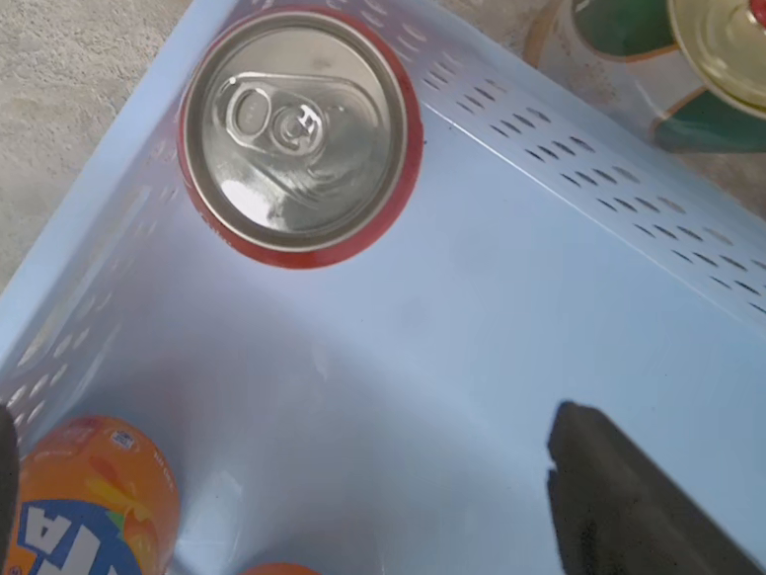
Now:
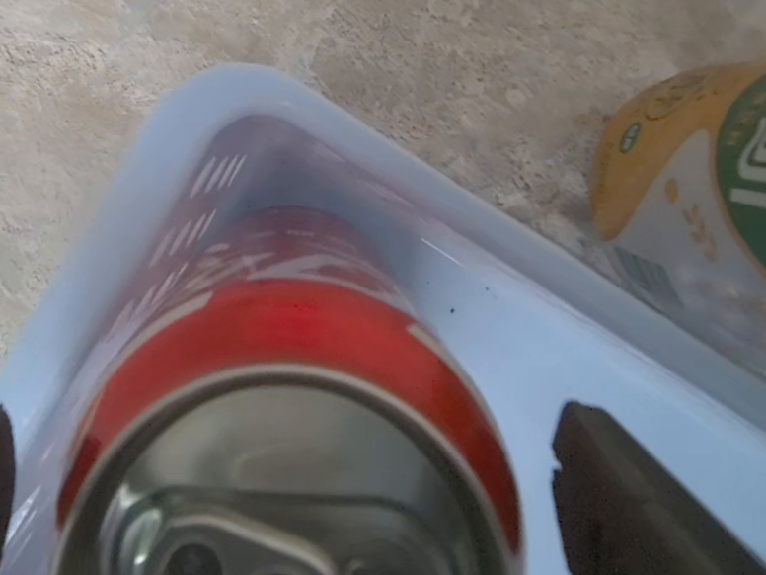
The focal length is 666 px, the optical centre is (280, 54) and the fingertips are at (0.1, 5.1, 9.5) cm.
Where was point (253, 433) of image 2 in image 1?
[284, 47]
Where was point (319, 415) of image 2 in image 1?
[316, 41]
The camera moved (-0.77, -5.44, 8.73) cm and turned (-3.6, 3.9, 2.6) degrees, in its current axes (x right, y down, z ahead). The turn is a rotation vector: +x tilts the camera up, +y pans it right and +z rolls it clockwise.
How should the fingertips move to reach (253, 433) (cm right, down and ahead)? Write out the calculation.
Same point in image 1: (284, 47)
Lens distortion: small
Without the rotation = (284, 47) rotated by (3.6, -3.9, -2.6) degrees = (237, 6)
Parallax in y = 6 - 433 = -427 px
Pixels from centre = 6 - 54 = -48 px
Depth = (focal length * move down - pixels from centre * move ahead) / parallax = (666 * (-5.44) - (-48) * 8.73) / (-427) = (-3623.04 - (-419.04)) / (-427) = -3204 / (-427) = 7.5 cm
Right of the camera ~ -0.3 cm
Down from the camera ~ 4.0 cm
From the fingertips = (right, down, depth) - fingertips = (-0.3, 4.0, 7.5) - (0.1, 5.1, 9.5) = (-0.4, -1.1, -2.0) cm
Is that point where the fingertips would close? no
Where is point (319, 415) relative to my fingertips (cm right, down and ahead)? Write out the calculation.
Same point in image 1: (316, 41)
Lens distortion: small
Without the rotation = (316, 41) rotated by (3.6, -3.9, -2.6) degrees = (269, -2)
Parallax in y = -2 - 415 = -417 px
Pixels from centre = -2 - 54 = -56 px
Depth = (focal length * move down - pixels from centre * move ahead) / parallax = (666 * (-5.44) - (-56) * 8.73) / (-417) = (-3623.04 - (-488.88)) / (-417) = -3134.16 / (-417) = 7.5 cm
Right of the camera ~ 0.4 cm
Down from the camera ~ 3.8 cm
From the fingertips = (right, down, depth) - fingertips = (0.4, 3.8, 7.5) - (0.1, 5.1, 9.5) = (0.3, -1.3, -2.0) cm
Is that point where the fingertips would close? no
